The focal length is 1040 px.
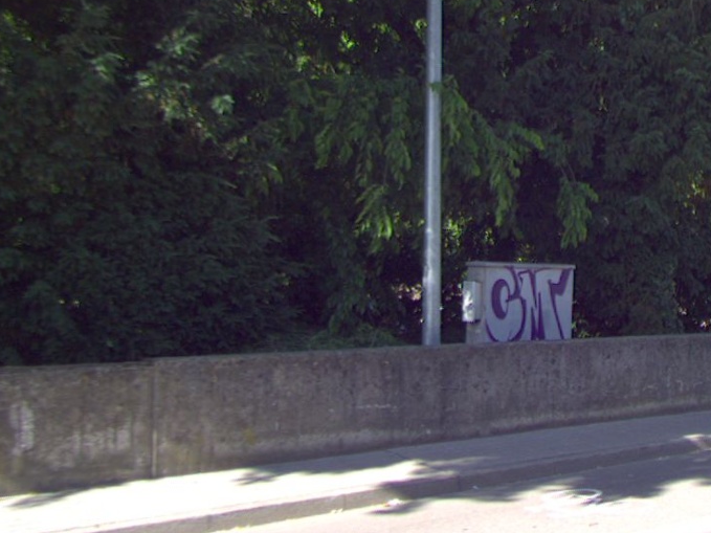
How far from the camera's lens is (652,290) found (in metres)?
11.8

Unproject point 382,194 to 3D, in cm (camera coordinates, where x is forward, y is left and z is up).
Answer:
(943, -26, 63)

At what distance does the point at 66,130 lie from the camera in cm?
814

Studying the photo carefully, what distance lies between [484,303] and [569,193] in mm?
1689

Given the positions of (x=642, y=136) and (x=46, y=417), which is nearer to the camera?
(x=46, y=417)

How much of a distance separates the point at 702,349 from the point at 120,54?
253 inches

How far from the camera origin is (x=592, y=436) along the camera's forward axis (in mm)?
8981

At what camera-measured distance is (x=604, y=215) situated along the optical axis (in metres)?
11.2

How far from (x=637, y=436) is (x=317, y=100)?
415 cm

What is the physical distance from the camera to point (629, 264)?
38.7 feet

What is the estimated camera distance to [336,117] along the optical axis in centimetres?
978

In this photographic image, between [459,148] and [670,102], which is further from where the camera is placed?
[670,102]

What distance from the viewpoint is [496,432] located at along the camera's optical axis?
358 inches

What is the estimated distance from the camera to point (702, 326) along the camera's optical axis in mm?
13197

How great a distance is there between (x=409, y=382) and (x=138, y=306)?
2.32m

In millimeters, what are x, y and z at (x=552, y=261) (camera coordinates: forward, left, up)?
(10913, -2100, 53)

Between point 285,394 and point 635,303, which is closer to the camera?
point 285,394

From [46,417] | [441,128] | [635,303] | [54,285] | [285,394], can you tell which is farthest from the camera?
[635,303]

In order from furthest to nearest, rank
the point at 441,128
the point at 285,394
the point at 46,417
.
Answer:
the point at 441,128 → the point at 285,394 → the point at 46,417

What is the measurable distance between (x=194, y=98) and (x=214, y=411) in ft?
8.06

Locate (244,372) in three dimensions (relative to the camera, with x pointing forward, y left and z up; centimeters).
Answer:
(771, 79, -74)

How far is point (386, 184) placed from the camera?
1075 cm

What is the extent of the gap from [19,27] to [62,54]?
5.38 ft
